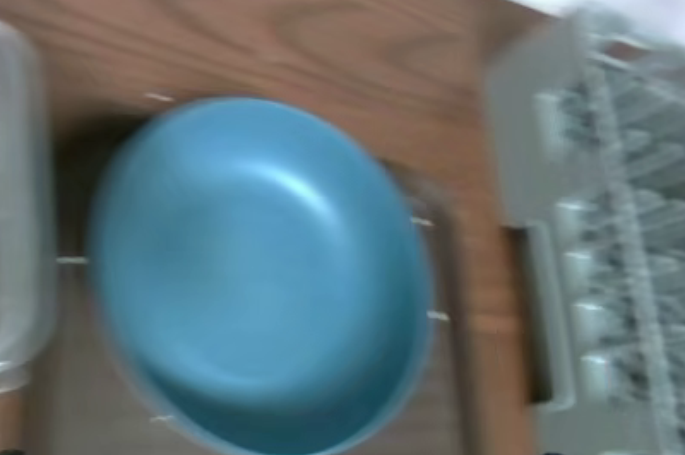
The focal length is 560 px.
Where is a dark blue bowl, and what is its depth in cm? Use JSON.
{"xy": [262, 274], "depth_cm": 35.2}
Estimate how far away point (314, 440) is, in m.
0.30
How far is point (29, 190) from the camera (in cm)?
29.7
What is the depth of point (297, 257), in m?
0.37
